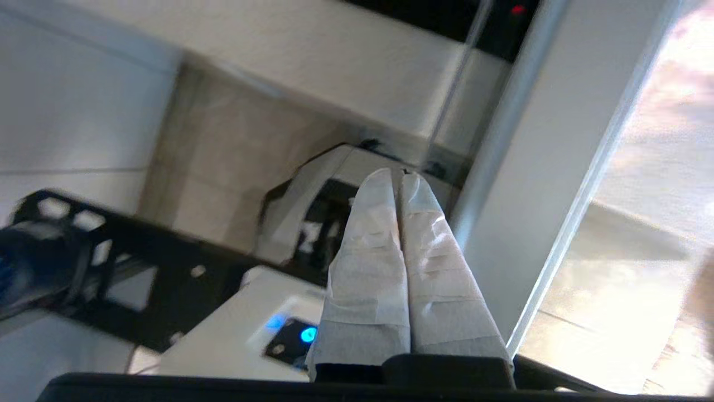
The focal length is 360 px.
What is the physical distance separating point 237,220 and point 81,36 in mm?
797

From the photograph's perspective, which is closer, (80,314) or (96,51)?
(80,314)

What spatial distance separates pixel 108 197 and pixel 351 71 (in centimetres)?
125.5

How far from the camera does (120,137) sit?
1178mm

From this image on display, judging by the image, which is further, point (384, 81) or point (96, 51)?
point (96, 51)

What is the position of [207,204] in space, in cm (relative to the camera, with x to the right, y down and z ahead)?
(-63.1, 0.4, 149.4)

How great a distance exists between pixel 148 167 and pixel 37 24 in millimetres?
702

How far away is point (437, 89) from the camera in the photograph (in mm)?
357

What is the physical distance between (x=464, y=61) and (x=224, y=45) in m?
0.248

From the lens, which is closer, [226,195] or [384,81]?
[384,81]

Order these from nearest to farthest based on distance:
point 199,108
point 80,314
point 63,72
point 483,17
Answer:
point 483,17, point 80,314, point 63,72, point 199,108

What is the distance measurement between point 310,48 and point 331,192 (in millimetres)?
748

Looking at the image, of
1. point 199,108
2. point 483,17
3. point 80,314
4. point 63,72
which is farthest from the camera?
point 199,108

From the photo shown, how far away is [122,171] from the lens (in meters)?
1.271

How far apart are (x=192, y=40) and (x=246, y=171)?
3.596 ft

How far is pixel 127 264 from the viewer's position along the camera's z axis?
0.470 metres

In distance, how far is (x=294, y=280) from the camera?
42.9 cm

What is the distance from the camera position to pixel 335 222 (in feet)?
3.681

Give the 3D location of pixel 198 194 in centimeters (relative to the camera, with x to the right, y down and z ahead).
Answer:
(-66.7, -3.5, 149.2)

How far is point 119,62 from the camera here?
1035mm

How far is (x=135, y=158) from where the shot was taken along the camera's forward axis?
4.280 feet

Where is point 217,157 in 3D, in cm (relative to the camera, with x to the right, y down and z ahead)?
(-57.2, -18.3, 145.0)

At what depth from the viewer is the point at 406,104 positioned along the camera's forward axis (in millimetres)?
364
